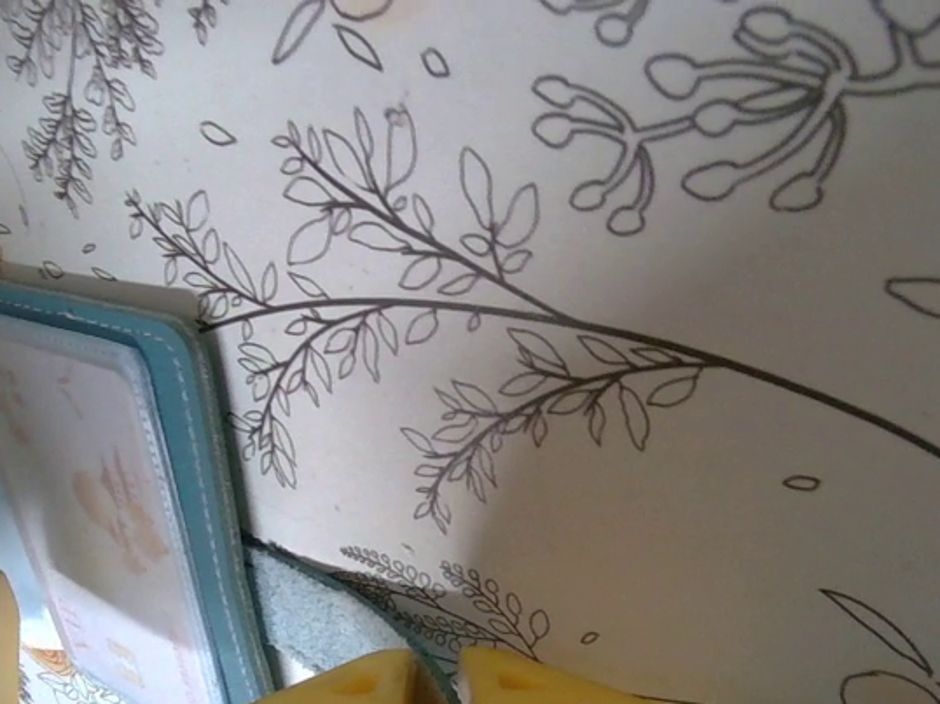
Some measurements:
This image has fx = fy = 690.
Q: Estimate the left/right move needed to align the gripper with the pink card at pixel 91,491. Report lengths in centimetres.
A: 6.4 to the left
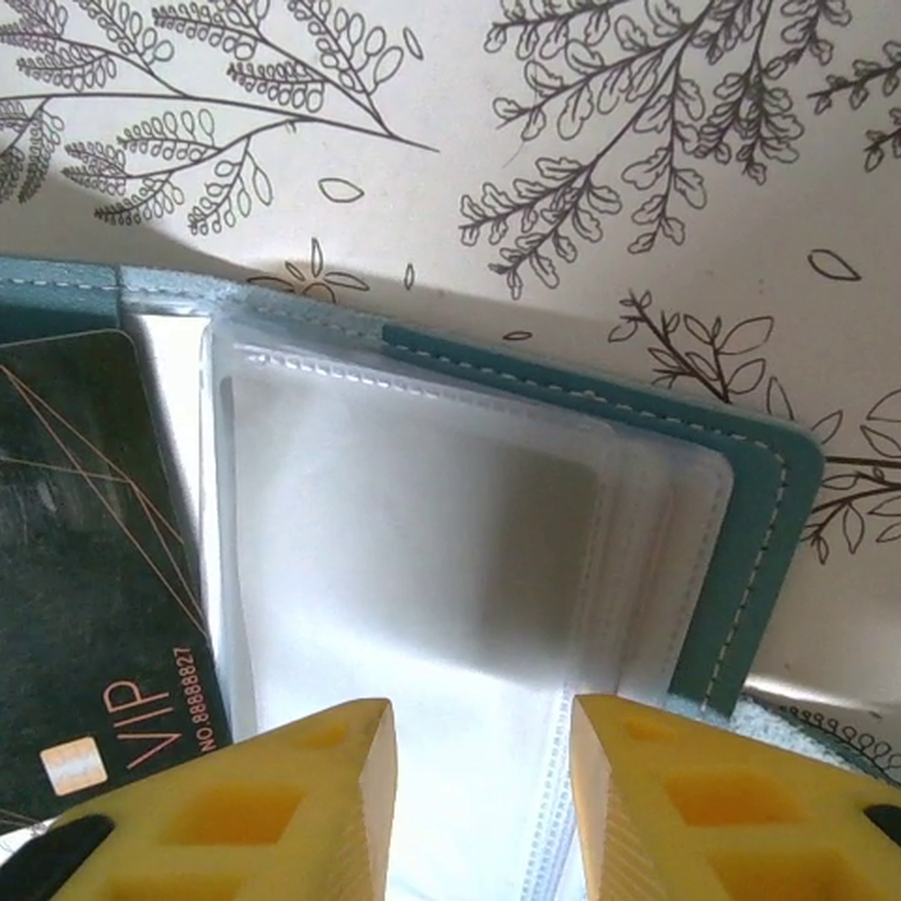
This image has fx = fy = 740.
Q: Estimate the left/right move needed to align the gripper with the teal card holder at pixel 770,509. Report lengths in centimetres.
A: 3.5 to the right
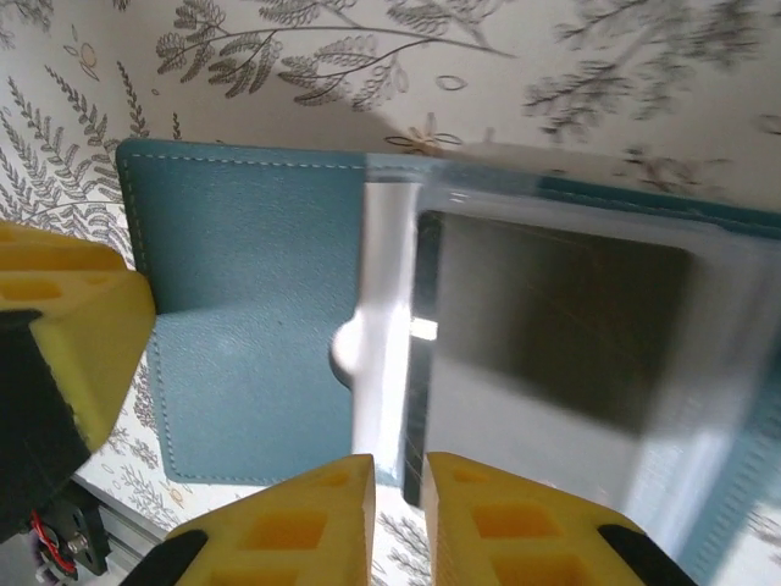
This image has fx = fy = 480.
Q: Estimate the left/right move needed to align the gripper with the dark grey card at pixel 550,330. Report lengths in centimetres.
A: 3.1 to the right
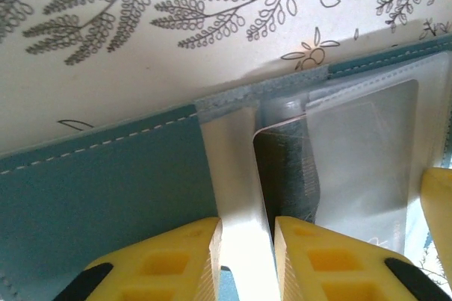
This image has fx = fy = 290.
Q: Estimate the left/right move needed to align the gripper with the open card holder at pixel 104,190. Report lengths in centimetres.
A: 3.7 to the left
